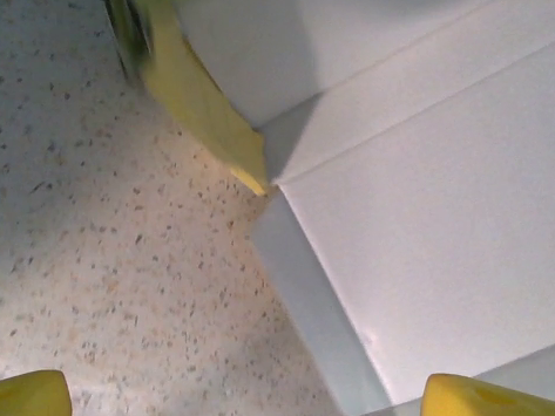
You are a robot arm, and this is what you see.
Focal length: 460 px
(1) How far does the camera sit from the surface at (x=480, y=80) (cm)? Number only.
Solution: 21.6
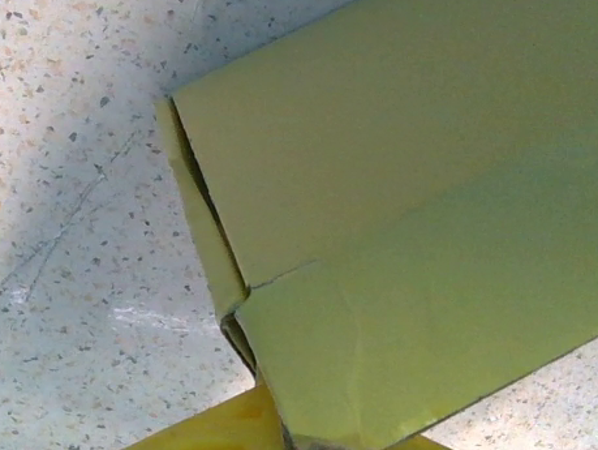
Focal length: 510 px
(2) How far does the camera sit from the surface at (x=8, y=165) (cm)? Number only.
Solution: 19.6
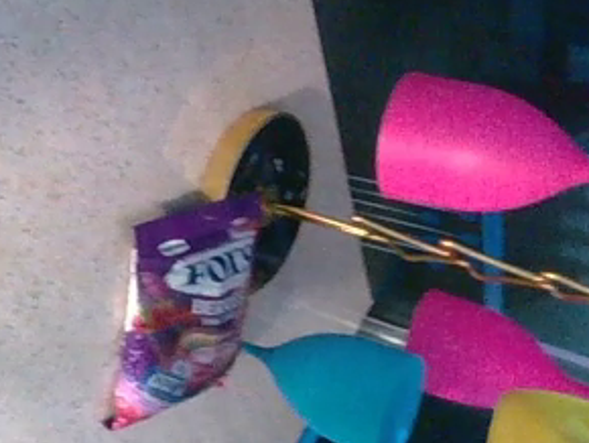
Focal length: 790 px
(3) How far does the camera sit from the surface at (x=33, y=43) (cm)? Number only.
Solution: 40.9
